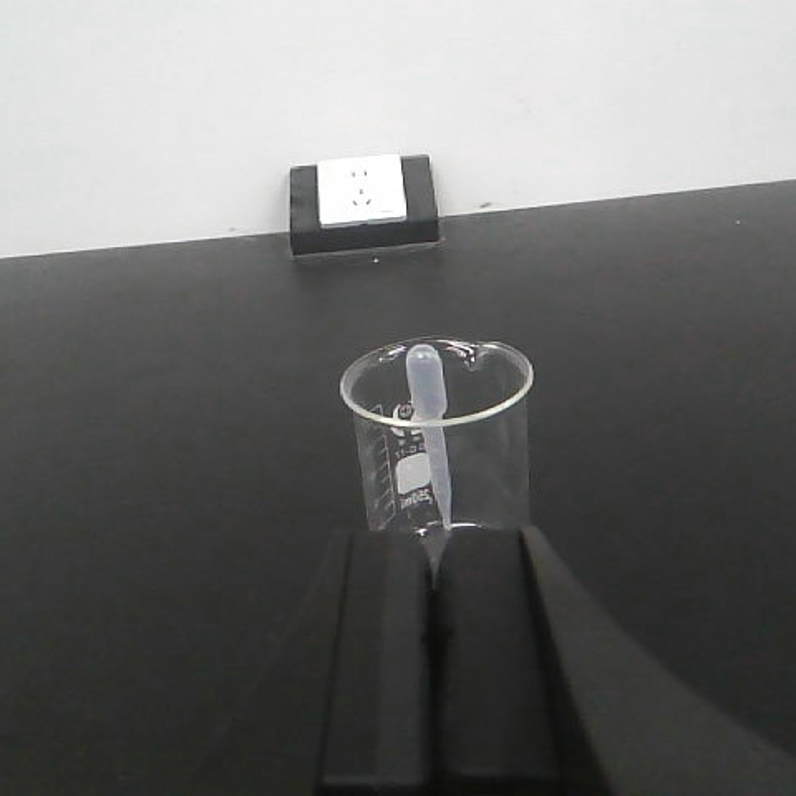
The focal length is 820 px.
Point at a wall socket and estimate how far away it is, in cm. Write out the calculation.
Position in the image: (359, 189)
Edges: (318, 194), (404, 186)
Apparent size = sqrt((404 - 318)^2 + (194 - 186)^2) = 86 px
Physical size: about 8.5 cm
Depth = focal length * physical size / apparent size = 820 * 8.5 / 86 = 81.0 cm
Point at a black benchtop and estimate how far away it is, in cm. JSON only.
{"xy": [130, 465], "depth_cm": 45.6}
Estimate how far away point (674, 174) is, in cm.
85.9
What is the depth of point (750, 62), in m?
0.81
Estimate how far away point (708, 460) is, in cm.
40.9
